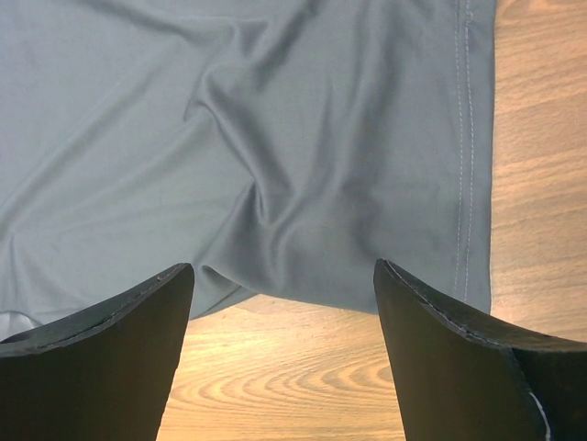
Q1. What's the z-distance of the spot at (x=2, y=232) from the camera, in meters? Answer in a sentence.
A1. From the viewpoint of this photo, the spot at (x=2, y=232) is 0.335m away.

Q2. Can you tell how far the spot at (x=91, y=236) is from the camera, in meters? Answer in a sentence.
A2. Seen from the camera, the spot at (x=91, y=236) lies at a depth of 0.309m.

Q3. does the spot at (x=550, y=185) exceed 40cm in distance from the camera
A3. No

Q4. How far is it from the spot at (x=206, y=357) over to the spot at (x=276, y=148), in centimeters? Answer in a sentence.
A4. The distance of the spot at (x=206, y=357) from the spot at (x=276, y=148) is about 17.6cm.

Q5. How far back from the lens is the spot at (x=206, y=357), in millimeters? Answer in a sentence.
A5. The estimated depth of the spot at (x=206, y=357) from the camera is 294mm.

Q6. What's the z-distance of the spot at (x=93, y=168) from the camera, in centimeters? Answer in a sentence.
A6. The spot at (x=93, y=168) is at a depth of 30.1cm.

